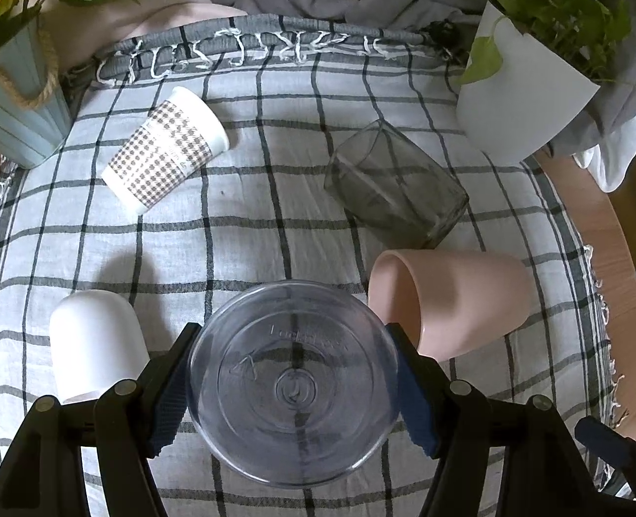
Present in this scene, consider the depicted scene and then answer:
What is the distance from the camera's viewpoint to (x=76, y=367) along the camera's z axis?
0.117m

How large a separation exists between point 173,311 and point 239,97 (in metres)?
0.227

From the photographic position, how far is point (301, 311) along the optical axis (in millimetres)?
95

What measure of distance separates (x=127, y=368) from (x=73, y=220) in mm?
172

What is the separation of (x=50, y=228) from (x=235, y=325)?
263 mm

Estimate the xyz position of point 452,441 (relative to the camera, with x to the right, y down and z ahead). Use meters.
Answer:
(0.032, 0.042, 0.056)

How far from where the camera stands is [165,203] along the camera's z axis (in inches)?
8.95

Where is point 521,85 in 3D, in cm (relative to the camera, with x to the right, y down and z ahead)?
(18.9, -15.2, 19.5)

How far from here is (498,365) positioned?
0.206 metres

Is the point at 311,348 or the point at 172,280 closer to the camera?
the point at 311,348

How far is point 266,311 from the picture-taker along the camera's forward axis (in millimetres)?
93

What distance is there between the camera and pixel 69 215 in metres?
0.213

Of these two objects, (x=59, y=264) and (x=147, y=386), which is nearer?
(x=147, y=386)

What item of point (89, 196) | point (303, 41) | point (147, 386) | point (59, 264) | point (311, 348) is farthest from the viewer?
point (303, 41)

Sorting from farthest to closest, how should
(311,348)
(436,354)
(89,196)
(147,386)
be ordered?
(89,196), (436,354), (311,348), (147,386)

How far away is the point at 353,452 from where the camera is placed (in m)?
0.082

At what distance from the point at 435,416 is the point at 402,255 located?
0.105 metres

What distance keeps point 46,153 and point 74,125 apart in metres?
0.052

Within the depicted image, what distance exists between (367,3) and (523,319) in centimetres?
35.4

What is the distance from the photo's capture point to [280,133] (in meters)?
0.266

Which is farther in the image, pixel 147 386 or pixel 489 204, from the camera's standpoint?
pixel 489 204

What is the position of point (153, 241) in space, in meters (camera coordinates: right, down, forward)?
(-0.130, -0.013, 0.215)

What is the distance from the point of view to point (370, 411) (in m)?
0.087
